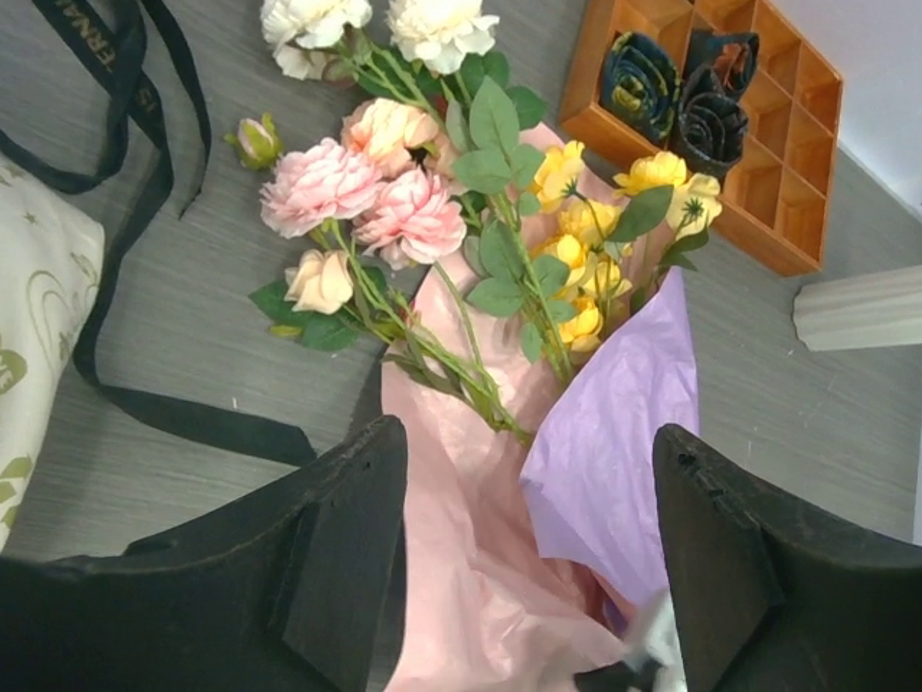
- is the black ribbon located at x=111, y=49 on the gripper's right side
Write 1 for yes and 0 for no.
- 0
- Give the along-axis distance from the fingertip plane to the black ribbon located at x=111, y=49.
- The remaining forward travel before the fingers are even with the black ribbon located at x=111, y=49 is 28.4 cm.
